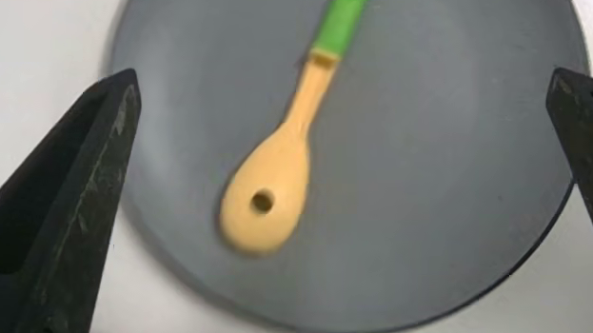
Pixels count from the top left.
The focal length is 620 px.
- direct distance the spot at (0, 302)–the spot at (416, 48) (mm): 259
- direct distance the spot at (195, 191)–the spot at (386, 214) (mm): 94
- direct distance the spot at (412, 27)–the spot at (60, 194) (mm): 246
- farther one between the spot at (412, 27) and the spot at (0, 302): spot at (412, 27)
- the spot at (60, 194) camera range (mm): 86
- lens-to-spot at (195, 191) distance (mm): 306
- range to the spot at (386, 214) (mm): 300
